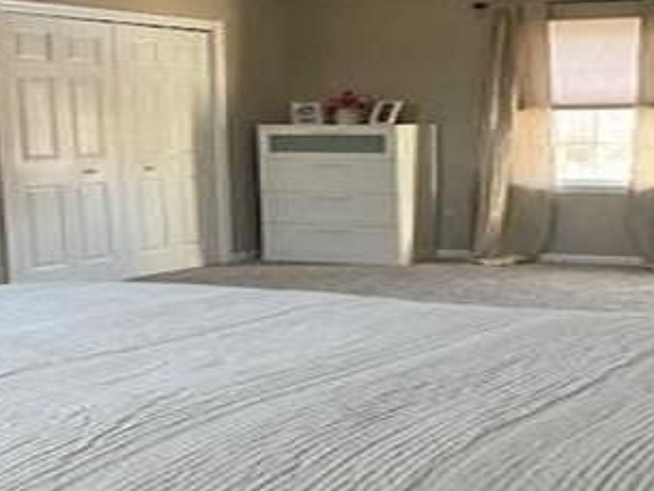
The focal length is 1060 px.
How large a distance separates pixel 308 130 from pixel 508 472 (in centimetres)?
691

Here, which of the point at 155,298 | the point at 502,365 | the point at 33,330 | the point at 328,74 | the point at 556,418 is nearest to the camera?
the point at 556,418

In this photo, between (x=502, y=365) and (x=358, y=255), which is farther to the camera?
(x=358, y=255)

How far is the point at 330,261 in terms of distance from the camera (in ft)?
26.4

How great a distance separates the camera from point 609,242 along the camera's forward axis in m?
7.82

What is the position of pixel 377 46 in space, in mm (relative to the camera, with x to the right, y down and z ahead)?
(405, -1582, 8403)

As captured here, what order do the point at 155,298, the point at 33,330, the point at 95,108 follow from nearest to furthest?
the point at 33,330 → the point at 155,298 → the point at 95,108

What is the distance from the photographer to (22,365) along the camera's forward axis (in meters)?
1.92

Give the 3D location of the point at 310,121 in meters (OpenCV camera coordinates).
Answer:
(-0.12, -0.97, 8.30)

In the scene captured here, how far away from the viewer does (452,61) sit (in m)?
8.14

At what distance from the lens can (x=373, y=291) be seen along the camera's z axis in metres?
6.84

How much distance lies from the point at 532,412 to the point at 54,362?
2.90ft

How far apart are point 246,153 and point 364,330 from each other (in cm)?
630

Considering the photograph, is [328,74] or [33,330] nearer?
[33,330]

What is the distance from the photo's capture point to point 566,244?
8004 millimetres

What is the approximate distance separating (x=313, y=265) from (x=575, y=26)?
2636 millimetres

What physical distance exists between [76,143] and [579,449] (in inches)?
232

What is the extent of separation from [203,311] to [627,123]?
19.6 feet

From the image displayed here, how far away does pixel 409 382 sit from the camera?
5.58ft

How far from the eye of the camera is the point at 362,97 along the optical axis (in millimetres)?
8447

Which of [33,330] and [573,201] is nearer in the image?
[33,330]

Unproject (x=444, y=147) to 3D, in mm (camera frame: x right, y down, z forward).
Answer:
(924, -770, 8284)

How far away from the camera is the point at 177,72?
25.0ft
